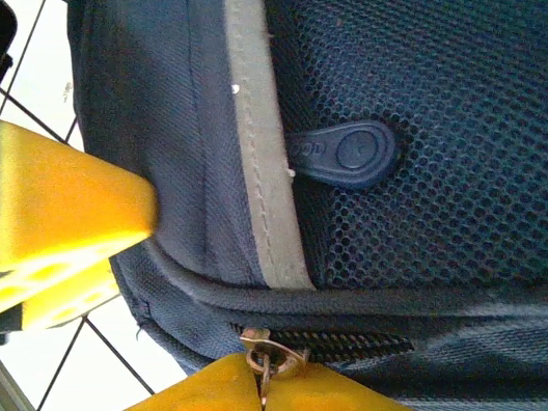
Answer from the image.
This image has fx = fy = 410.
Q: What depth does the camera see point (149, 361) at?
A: About 272 mm.
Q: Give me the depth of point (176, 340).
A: Point (176, 340) sits about 114 mm away.
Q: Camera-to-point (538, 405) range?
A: It's 84 mm away.
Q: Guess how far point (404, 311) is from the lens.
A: I'd say 78 mm.
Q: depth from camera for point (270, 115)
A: 89 mm.
